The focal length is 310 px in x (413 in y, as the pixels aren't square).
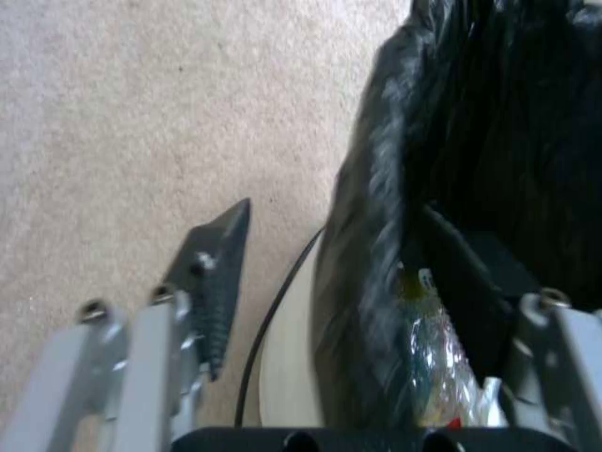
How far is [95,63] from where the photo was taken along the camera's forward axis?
1.096ft

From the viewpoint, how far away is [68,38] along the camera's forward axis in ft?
1.09

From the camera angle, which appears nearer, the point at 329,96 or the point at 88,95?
the point at 88,95

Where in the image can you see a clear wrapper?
[433,351]

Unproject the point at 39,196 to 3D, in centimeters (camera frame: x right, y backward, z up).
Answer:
(-24.2, -28.4, 2.4)

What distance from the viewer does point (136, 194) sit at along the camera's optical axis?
312 mm

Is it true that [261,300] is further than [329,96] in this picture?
No

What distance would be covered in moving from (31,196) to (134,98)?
121 mm

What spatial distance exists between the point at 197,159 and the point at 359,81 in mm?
265

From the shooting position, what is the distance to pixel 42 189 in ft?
0.94

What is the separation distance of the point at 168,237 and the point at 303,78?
9.77 inches

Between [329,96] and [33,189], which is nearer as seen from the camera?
[33,189]

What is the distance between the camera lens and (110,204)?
0.991ft

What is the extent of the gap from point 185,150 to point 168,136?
0.02 m

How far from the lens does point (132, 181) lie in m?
0.32

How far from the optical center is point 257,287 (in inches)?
12.97

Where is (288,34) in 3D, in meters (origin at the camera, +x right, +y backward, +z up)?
(-0.015, -0.445, 0.213)

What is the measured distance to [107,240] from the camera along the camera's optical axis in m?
0.29

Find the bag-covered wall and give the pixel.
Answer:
(377, 251)
